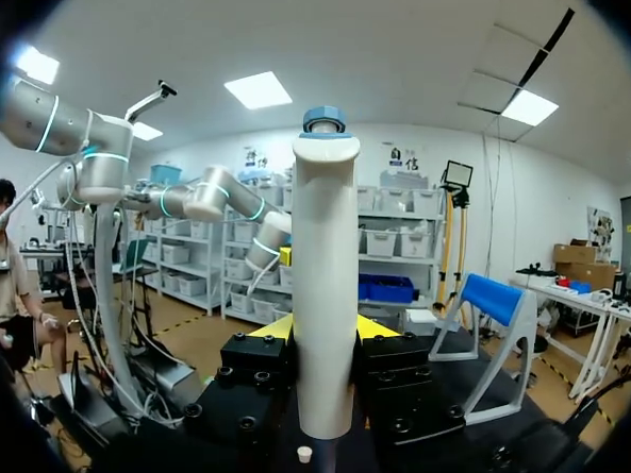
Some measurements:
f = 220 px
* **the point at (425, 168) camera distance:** 2.4 meters.
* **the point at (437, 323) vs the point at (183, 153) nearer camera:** The point at (437, 323).
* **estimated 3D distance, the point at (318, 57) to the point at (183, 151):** 3.2 meters.
